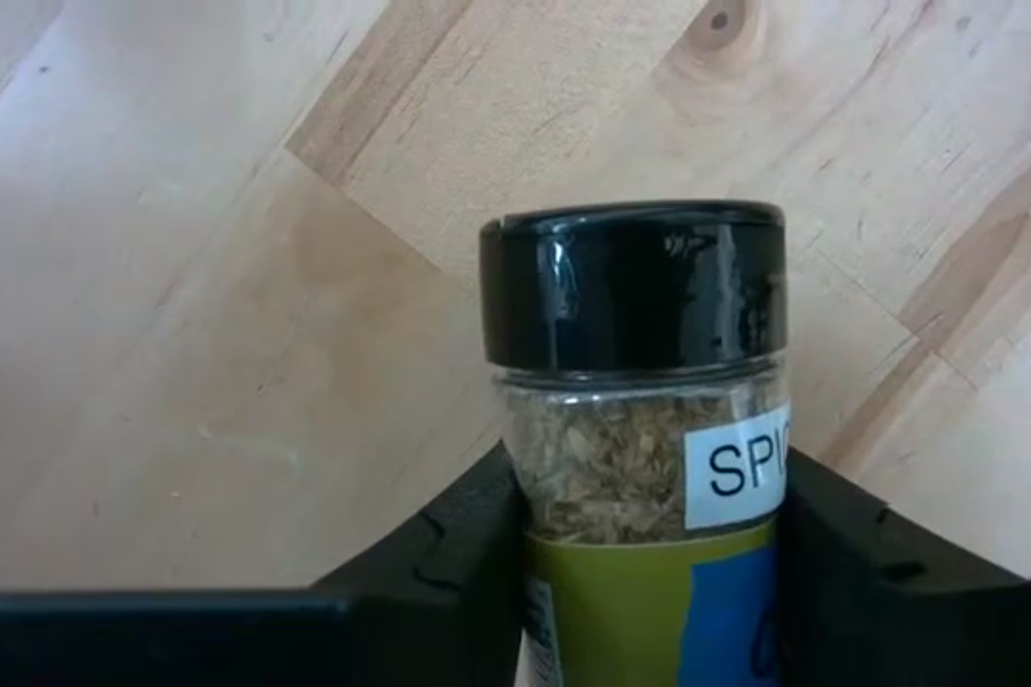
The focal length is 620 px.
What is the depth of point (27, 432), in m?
0.12
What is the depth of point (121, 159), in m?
0.11
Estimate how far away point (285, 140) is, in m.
0.11
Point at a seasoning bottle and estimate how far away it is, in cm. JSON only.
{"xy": [636, 289], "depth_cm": 7.1}
